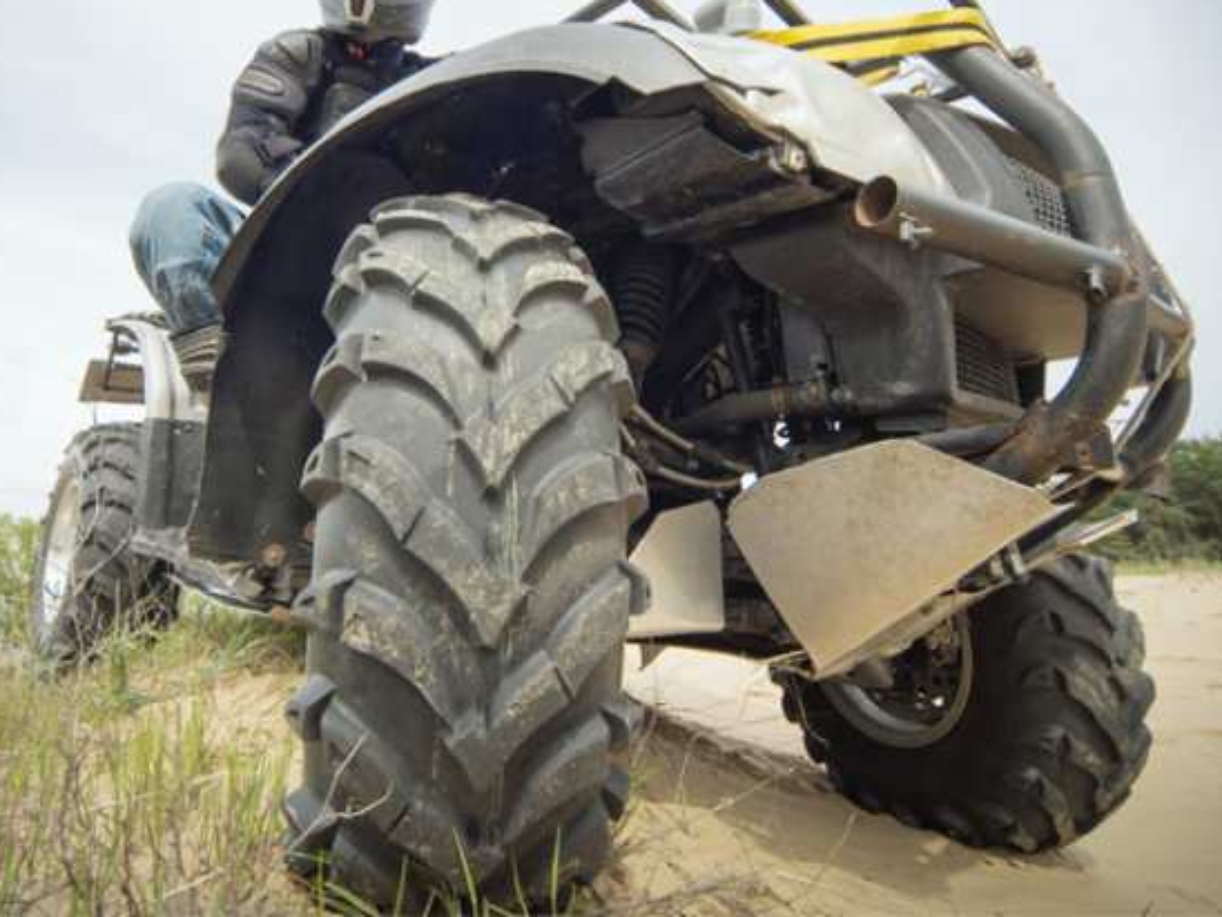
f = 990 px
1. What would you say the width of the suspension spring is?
Approx. 0.088 m
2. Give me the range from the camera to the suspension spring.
Approx. 1.329 m
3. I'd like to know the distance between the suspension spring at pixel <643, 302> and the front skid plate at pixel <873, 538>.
Approx. 0.456 m
